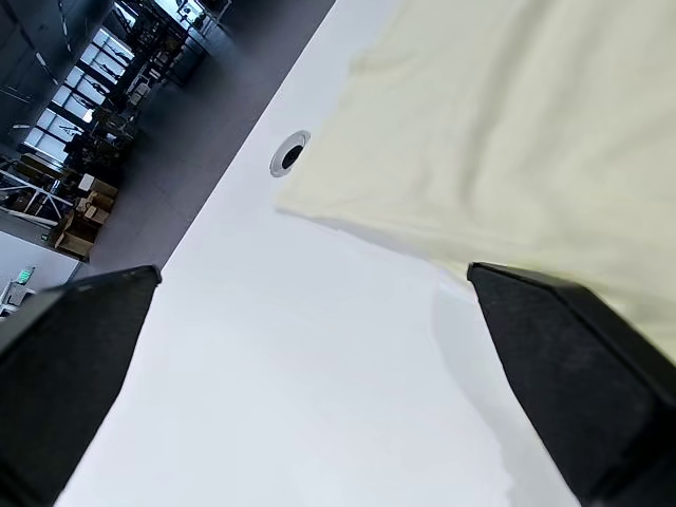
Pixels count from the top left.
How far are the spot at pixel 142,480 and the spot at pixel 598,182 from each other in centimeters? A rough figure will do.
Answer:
approx 36cm
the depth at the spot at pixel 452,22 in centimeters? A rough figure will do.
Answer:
Somewhere near 27cm.
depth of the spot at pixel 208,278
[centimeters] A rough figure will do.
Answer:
I'd estimate 34cm.
